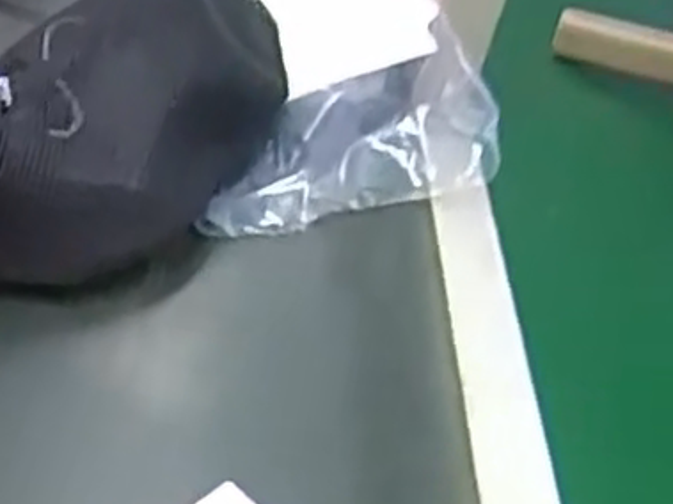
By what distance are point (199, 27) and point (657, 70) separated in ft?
1.071

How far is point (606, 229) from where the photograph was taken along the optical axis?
855mm

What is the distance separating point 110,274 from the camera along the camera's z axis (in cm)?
59.4

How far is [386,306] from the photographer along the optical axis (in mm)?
614

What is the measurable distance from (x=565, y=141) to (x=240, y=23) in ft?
0.938

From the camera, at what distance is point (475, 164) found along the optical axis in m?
0.676

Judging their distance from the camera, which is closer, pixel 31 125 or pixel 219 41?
pixel 31 125

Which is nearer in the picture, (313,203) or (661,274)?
(313,203)

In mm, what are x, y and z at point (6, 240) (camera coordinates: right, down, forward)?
(-165, -5, 582)

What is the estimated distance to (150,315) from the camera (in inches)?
23.14

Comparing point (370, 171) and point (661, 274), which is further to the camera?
point (661, 274)

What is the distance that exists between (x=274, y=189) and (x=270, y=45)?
0.083m

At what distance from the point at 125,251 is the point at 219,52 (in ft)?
0.454

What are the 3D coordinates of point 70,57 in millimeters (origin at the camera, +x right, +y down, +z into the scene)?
(-142, -105, 625)

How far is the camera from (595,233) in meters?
0.859

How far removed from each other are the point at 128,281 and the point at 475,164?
0.204 meters

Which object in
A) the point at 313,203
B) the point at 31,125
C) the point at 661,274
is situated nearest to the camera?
the point at 31,125

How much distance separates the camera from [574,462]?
86.4 cm

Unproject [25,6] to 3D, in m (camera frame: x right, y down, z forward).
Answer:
(-0.211, -0.169, 0.786)

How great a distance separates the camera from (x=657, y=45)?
2.714 ft

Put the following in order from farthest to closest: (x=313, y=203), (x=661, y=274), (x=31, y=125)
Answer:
(x=661, y=274) > (x=313, y=203) > (x=31, y=125)

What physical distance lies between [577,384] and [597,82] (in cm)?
20.4

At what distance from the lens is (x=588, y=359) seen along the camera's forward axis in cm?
85.4
